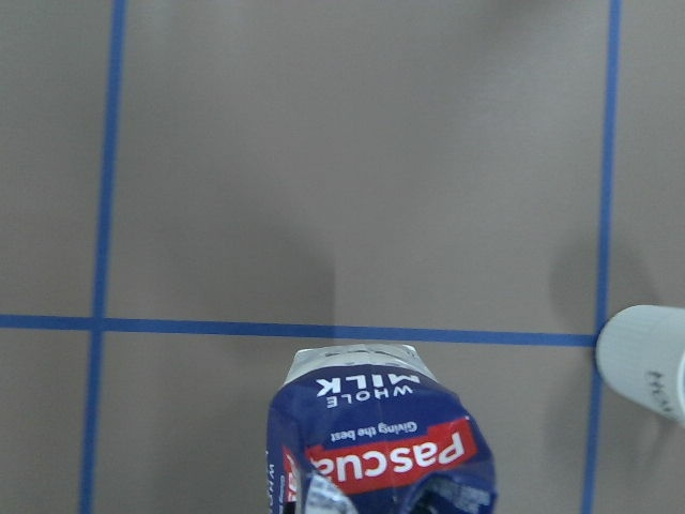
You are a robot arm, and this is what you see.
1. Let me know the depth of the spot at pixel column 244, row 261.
Roughly 39.5 cm.
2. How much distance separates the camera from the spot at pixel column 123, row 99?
The depth is 38.8 cm.
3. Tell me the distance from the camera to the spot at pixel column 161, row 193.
39.0 cm from the camera.
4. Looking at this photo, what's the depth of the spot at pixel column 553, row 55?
I'd estimate 41.0 cm.
